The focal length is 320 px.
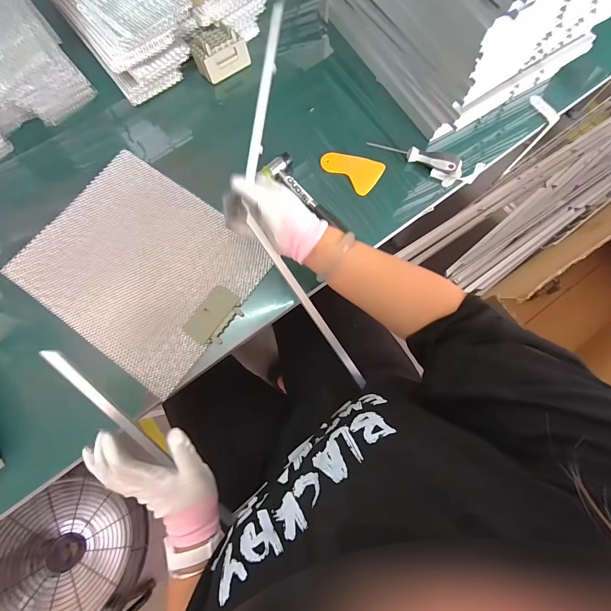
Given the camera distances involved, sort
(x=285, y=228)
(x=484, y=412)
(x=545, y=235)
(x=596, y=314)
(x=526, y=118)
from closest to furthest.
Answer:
(x=484, y=412) → (x=285, y=228) → (x=526, y=118) → (x=545, y=235) → (x=596, y=314)

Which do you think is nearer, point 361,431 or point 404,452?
point 404,452

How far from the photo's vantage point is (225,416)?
67.8 cm

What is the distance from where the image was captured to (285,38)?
105.2cm

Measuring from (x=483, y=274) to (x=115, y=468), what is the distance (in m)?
0.717

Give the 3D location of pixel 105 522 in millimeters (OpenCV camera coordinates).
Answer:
(-551, 598, 874)

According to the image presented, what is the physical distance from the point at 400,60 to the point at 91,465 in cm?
72.2

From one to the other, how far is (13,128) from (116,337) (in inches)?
16.96

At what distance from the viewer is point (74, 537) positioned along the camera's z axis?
803 millimetres

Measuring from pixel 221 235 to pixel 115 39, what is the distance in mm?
336

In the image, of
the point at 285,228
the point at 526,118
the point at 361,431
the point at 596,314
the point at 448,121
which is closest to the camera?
the point at 361,431

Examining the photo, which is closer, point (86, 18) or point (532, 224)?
point (86, 18)

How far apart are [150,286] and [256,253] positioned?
6.69 inches

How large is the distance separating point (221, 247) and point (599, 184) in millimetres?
851

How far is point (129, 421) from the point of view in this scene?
15.09 inches

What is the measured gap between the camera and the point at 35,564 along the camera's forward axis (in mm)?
771

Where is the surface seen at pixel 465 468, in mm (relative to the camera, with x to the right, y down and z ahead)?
(113, 115, 224)

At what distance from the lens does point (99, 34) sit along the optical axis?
0.508 metres

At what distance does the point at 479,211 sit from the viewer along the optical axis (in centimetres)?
70.9

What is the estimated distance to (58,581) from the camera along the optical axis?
75.9 cm

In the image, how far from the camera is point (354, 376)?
48.7cm

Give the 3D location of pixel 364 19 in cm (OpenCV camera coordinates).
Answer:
(10.0, -48.5, 53.8)

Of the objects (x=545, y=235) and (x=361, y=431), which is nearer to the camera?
(x=361, y=431)
